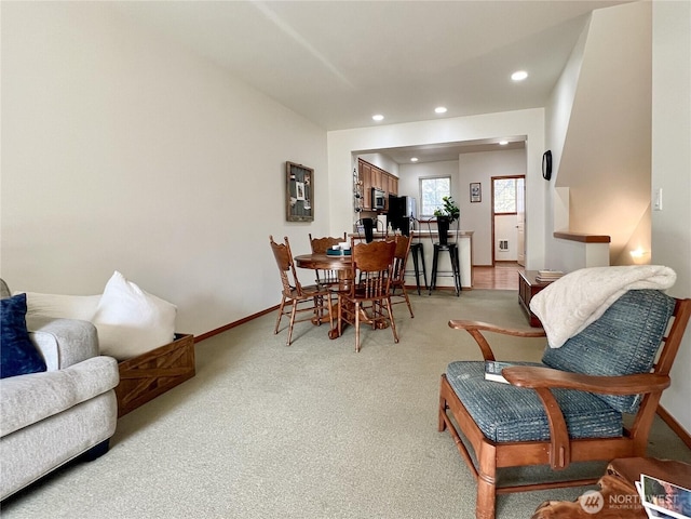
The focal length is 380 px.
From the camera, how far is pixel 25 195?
218cm

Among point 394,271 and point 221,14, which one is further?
point 394,271

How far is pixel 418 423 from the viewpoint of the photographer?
6.49 ft

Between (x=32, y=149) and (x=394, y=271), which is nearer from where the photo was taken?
(x=32, y=149)

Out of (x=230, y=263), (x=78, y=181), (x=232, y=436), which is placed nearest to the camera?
(x=232, y=436)

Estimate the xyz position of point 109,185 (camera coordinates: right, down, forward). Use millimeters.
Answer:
(-1656, -519, 2680)

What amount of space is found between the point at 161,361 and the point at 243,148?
2545 mm

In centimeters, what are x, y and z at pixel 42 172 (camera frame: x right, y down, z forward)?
(-179, -51, 226)

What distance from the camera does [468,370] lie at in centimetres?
163

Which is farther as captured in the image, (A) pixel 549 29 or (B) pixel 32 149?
(A) pixel 549 29

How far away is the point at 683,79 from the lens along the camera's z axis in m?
1.76

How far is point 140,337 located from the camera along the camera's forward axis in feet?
7.46

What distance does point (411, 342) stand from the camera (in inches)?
132

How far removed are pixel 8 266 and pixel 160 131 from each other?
4.88 feet

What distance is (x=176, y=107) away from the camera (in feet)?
10.6

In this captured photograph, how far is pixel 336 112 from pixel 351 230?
190cm

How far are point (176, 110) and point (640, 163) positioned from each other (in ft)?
14.5

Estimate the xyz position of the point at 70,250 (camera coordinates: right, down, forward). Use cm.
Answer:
(-174, -6, 242)

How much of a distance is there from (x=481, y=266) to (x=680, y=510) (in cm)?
846

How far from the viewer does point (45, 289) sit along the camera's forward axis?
2.29 metres

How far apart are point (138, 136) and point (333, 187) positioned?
3.67 meters

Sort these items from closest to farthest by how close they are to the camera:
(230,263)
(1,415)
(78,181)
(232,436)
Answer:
(1,415), (232,436), (78,181), (230,263)

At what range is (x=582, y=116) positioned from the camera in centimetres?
357
